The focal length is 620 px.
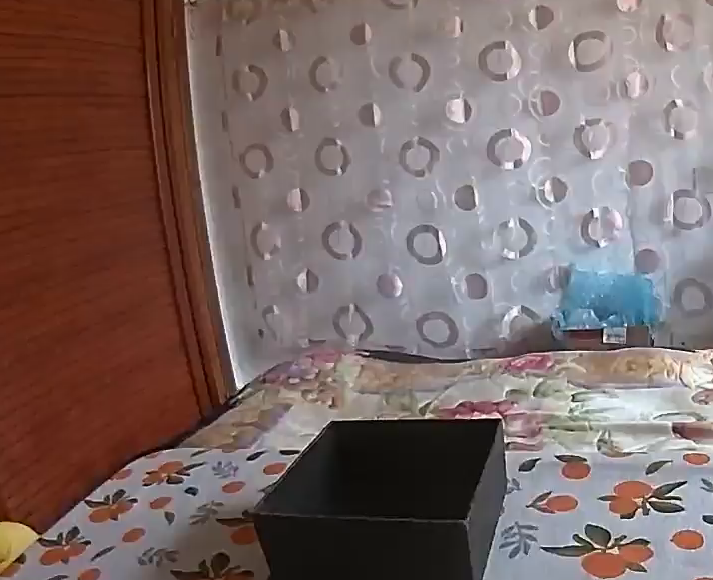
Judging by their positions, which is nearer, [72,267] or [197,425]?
[72,267]

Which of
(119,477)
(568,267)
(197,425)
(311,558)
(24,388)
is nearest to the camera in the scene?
(311,558)

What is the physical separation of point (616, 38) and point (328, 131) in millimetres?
1075

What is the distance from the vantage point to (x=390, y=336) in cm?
236.4

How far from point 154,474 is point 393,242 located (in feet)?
5.904

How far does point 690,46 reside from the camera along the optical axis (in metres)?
1.790

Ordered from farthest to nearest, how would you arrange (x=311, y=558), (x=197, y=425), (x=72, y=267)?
1. (x=197, y=425)
2. (x=72, y=267)
3. (x=311, y=558)

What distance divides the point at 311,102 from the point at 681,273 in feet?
4.855

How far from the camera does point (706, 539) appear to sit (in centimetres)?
30.5

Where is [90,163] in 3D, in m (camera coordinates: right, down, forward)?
(-0.565, -0.290, 1.212)

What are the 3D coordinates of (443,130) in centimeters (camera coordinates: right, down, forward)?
(28.6, -57.6, 214.9)

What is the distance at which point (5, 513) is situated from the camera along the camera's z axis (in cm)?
89.4

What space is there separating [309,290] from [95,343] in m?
1.289

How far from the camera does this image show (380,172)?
2250 mm

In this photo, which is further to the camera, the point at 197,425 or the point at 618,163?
the point at 618,163

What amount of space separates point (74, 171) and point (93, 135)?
0.335ft

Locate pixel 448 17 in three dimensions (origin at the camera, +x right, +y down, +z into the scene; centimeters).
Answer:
(27.8, -99.8, 206.6)

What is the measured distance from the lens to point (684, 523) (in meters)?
0.327

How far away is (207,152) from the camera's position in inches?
96.67

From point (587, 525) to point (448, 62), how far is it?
2.004m

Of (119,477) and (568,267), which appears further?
(568,267)

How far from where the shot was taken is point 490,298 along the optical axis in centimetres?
220.8

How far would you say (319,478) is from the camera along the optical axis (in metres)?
0.412
